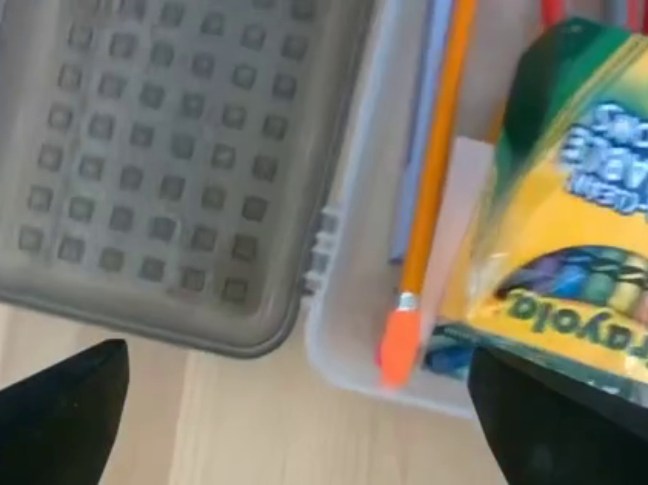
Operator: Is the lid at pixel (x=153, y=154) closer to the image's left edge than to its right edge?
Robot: yes
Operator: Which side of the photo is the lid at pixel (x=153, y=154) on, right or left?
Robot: left
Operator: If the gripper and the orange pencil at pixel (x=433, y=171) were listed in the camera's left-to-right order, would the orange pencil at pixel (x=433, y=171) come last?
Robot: yes
